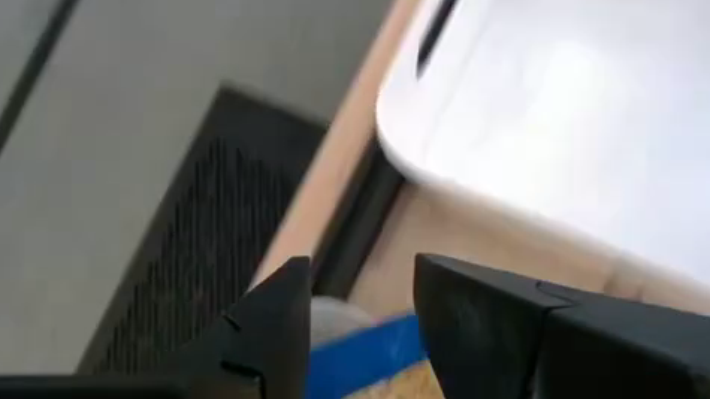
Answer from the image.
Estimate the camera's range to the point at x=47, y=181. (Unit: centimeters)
124.4 centimeters

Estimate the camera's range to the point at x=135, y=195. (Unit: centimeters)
117.4 centimeters

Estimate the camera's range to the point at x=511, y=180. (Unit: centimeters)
21.4 centimeters

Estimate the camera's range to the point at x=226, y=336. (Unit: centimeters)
6.6 centimeters

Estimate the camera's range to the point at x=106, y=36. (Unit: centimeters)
130.1 centimeters

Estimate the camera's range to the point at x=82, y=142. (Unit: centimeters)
124.3 centimeters

